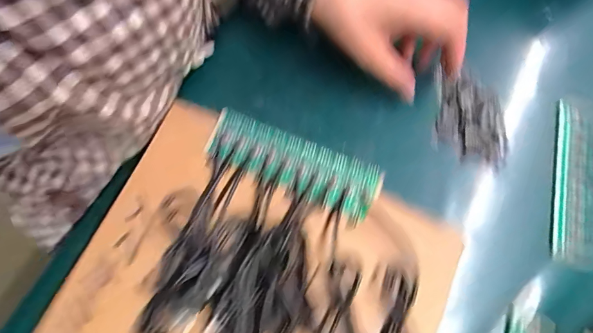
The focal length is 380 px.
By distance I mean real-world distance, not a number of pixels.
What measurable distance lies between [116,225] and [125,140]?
71 millimetres

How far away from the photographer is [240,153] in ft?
1.006

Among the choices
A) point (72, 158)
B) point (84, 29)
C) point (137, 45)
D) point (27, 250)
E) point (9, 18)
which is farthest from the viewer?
point (27, 250)

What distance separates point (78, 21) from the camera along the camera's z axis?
0.209m

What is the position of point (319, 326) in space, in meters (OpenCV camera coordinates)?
(0.016, 0.112, 0.267)

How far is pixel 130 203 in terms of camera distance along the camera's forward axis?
29.9 cm

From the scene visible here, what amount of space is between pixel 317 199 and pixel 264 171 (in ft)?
0.156

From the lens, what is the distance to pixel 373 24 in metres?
0.308

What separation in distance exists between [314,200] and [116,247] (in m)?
0.154

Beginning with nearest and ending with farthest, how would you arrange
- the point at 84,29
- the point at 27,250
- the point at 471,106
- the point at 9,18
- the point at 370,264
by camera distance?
the point at 9,18 < the point at 84,29 < the point at 370,264 < the point at 471,106 < the point at 27,250

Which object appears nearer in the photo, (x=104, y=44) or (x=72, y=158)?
(x=104, y=44)

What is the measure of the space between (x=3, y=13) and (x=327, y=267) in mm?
239

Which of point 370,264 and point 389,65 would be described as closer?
point 370,264

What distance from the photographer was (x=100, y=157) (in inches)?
12.76

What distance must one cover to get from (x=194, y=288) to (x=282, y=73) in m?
0.206

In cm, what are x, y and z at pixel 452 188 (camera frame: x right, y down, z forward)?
(13.8, 1.9, 33.9)

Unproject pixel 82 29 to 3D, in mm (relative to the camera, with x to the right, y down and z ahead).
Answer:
(-118, -75, 211)

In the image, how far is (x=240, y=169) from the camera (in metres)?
0.304

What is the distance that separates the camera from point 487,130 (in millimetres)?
350

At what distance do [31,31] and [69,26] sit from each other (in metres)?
0.019

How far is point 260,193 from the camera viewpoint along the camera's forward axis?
29.9 centimetres

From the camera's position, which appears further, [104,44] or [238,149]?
[238,149]

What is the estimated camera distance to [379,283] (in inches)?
10.99
